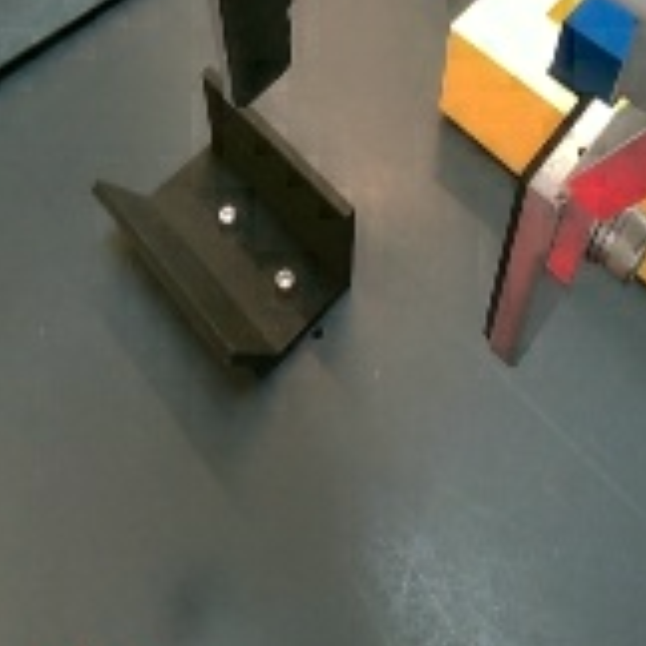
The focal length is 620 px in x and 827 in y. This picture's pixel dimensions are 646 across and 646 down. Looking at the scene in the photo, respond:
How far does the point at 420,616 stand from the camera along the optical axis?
28.4 cm

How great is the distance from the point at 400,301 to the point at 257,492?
115mm

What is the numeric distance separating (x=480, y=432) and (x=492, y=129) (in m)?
0.152

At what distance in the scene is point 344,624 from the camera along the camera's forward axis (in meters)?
0.284

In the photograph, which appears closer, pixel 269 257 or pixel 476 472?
pixel 476 472

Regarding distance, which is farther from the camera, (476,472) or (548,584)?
(476,472)

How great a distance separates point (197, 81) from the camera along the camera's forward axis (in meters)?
0.437

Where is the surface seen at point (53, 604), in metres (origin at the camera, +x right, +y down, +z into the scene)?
(-0.125, 0.098, 0.291)

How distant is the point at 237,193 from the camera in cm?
38.4

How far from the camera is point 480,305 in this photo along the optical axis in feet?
1.159

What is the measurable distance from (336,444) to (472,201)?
0.491 ft

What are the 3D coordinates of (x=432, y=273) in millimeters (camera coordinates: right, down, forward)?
(65, -22, 363)

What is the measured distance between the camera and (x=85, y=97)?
1.421 ft

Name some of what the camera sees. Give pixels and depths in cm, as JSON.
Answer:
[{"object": "dark fixture", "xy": [245, 237], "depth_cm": 36.9}]

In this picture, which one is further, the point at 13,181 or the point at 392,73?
the point at 392,73

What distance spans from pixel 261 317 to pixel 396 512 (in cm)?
10.9

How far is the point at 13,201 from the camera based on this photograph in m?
0.395

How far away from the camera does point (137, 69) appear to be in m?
0.444
